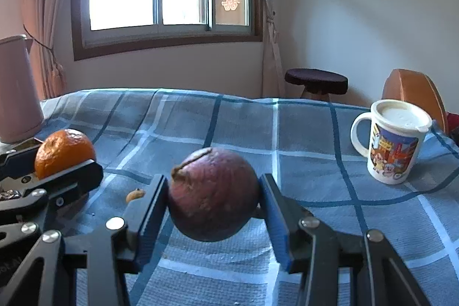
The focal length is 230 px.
Question: Horizontally in the photo, is the path from the orange @ (x=68, y=147) to the round purple-brown fruit @ (x=215, y=187) to the right or to the left?
Answer: right

Question: Is the gripper opening of 0.025 m wide enough to fit around the round purple-brown fruit @ (x=215, y=187)?
Answer: no

Question: The location of the printed white mug @ (x=400, y=125): how do I move the round purple-brown fruit @ (x=215, y=187) there, using the camera's left/right, up/down and forward/back? Answer in metres.
Answer: right: 0.229 m, up: 0.023 m and forward: 0.110 m

Question: Looking at the orange @ (x=68, y=147), would the printed white mug @ (x=400, y=125) have to come closer to the camera or go farther from it to end up there?
Answer: closer

